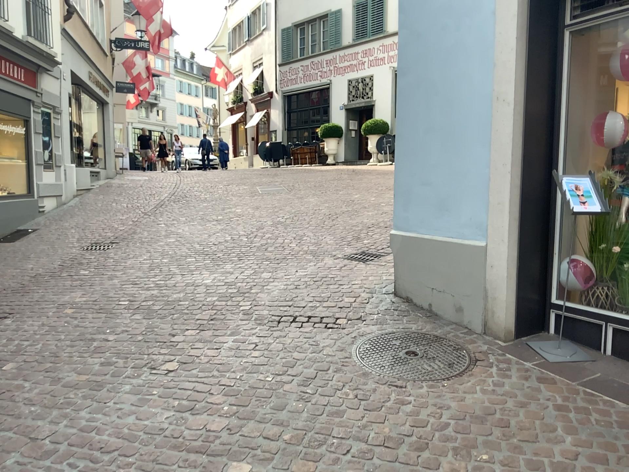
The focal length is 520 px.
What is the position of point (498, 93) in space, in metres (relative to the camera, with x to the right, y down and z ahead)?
(1.21, -0.91, 3.33)

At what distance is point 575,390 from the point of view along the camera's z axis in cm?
274

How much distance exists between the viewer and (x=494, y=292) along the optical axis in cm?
348

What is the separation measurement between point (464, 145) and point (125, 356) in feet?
8.85

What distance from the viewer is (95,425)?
259cm

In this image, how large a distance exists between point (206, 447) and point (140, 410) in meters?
0.55

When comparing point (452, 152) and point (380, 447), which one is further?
point (452, 152)

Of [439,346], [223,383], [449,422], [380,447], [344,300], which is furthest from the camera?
[344,300]

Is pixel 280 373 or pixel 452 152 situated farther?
pixel 452 152

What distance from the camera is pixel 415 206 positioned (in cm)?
408

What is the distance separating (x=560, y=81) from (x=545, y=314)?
160 centimetres

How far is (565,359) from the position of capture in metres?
3.20

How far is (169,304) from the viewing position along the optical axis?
14.6 ft

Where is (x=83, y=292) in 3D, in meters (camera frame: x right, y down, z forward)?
(-2.15, 0.54, 4.98)

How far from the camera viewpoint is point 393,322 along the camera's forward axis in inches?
152

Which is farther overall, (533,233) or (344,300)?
(344,300)

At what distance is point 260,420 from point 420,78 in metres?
2.74

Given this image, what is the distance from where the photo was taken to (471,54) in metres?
3.51

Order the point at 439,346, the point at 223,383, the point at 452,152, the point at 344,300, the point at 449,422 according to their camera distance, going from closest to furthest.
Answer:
the point at 449,422 → the point at 223,383 → the point at 439,346 → the point at 452,152 → the point at 344,300

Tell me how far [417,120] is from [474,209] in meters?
0.88

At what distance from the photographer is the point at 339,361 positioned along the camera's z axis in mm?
3232

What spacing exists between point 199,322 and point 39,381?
118 cm

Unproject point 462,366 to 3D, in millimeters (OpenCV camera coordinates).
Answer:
(912, 777, 3119)
